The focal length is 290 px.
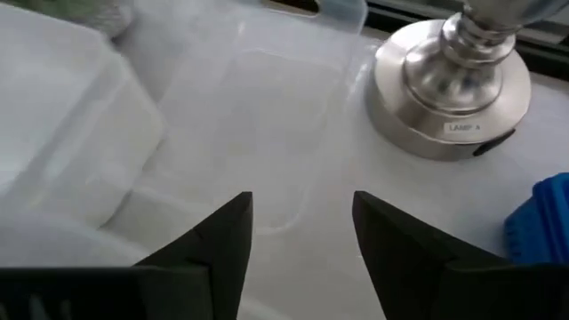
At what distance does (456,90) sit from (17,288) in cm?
25.5

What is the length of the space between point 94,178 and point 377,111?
0.771ft

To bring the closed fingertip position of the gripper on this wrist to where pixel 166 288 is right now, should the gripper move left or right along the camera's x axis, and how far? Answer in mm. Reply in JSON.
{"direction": "left", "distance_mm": 28}

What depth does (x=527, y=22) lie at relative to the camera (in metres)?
0.159

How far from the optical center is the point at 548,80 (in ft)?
0.893

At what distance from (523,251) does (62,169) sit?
31.6 cm

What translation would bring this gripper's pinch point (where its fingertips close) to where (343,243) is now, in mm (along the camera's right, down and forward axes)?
(39, 48, 125)

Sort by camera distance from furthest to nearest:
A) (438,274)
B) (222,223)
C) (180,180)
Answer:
(180,180) → (222,223) → (438,274)

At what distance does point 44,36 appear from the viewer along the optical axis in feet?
0.632

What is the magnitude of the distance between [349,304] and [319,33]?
264mm

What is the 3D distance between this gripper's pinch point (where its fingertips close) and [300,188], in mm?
144

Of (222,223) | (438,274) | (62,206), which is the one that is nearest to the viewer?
(438,274)

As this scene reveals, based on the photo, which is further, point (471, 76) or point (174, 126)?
point (174, 126)

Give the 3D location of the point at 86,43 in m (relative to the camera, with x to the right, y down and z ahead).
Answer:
(-0.128, -0.077, 0.188)

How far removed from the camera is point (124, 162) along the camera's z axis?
0.241 metres

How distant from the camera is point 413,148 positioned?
0.811 ft

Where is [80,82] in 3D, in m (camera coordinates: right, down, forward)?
(-0.126, -0.049, 0.179)

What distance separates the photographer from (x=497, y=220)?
230mm

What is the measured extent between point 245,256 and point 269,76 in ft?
0.775

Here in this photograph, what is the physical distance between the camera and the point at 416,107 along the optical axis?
9.15 inches

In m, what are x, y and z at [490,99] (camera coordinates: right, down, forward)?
(0.158, -0.047, 0.218)

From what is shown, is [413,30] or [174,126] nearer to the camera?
[413,30]

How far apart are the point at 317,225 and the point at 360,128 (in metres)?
0.098

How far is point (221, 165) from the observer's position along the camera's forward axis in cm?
26.8

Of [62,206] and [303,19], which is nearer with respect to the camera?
[62,206]

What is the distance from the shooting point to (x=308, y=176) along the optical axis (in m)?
0.256

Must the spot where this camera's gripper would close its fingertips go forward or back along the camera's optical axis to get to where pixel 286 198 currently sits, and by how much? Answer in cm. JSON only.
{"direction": "forward", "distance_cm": 14.2}
